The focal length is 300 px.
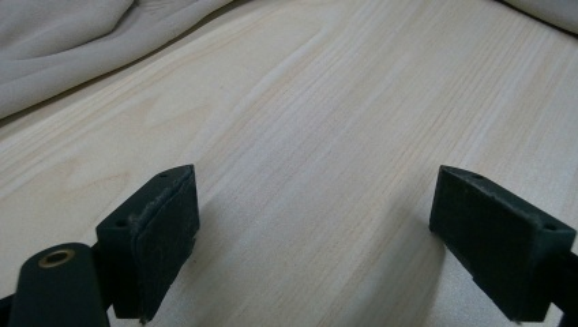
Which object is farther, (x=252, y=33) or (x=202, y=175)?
(x=252, y=33)

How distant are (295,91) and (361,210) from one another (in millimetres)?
60

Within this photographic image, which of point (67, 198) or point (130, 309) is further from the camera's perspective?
point (67, 198)

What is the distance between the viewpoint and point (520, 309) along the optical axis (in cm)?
6.3

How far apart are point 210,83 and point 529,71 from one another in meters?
0.150

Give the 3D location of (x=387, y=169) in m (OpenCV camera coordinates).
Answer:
(0.038, 0.002, 0.115)

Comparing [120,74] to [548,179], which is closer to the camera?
[548,179]

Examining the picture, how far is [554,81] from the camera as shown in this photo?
0.446 ft

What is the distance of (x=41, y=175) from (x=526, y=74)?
21.4 centimetres

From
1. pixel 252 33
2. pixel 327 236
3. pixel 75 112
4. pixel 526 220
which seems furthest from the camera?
pixel 252 33

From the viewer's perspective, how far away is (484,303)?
0.093 m

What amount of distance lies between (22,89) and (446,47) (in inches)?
7.80

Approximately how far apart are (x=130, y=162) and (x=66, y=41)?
8.5 centimetres

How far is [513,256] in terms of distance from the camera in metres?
0.064

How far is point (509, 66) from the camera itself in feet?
0.461

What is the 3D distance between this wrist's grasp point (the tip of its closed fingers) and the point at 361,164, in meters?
0.020

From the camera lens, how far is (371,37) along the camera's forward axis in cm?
14.9

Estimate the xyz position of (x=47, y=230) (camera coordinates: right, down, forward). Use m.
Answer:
(-0.085, 0.024, 0.103)

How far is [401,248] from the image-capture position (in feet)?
0.331

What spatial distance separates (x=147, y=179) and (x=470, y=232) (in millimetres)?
108

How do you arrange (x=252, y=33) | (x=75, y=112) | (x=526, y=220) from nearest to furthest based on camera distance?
(x=526, y=220) < (x=75, y=112) < (x=252, y=33)

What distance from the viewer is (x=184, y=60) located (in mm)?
141

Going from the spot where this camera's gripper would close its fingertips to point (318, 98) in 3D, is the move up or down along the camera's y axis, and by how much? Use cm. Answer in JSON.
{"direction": "up", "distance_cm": 3.6}

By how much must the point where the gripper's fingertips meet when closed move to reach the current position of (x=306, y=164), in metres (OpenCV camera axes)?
(-0.003, -0.007, 0.002)

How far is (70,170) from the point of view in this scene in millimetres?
114

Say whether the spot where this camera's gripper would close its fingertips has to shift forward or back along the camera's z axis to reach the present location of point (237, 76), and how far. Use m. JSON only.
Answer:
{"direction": "forward", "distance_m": 0.023}

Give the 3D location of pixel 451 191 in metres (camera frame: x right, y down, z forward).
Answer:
(0.045, 0.008, 0.081)
